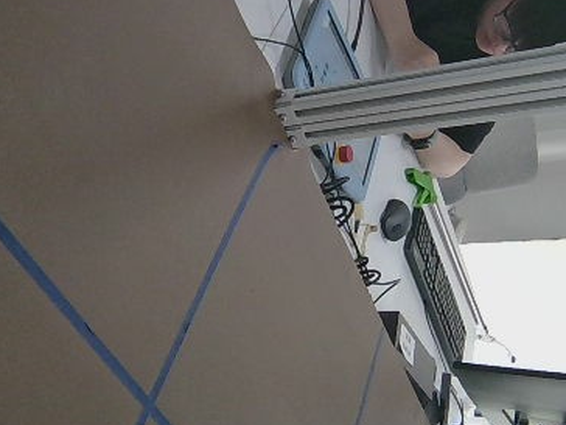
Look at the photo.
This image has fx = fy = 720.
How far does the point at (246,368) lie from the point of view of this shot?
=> about 73.8 centimeters
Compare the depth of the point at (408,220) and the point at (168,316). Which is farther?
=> the point at (408,220)
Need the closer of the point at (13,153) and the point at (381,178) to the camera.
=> the point at (13,153)
